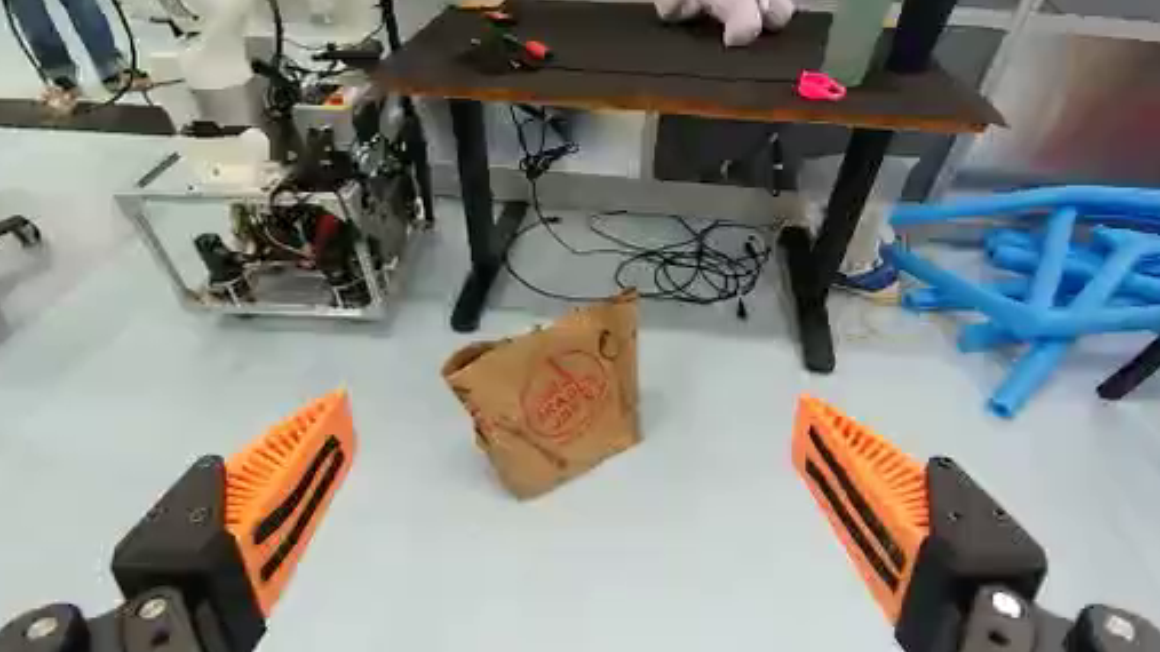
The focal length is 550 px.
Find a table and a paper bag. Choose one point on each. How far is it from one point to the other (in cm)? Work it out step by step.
Table: pixel (692, 110), depth ≈ 94.2 cm
Paper bag: pixel (559, 403), depth ≈ 103.4 cm
Offset in the image plane ≈ 57.3 cm
Depth offset = 103.4 - 94.2 = 9.2 cm
Total distance = sqrt(offset in the image plane^2 + depth offset^2) = sqrt(57.3^2 + 9.2^2) = 58.0 cm
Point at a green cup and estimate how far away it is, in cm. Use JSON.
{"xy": [856, 30], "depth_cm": 90.5}
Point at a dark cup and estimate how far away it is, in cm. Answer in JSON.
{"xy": [925, 21], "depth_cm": 96.9}
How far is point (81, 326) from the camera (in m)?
1.411
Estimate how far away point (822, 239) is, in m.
1.303
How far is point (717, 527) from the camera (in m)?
1.031
